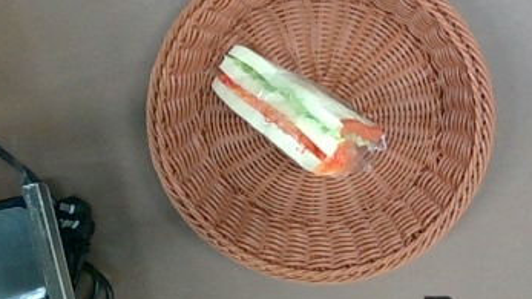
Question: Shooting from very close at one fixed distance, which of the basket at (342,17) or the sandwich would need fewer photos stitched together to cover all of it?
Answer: The sandwich.

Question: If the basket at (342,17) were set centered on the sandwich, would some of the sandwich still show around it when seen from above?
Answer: No.

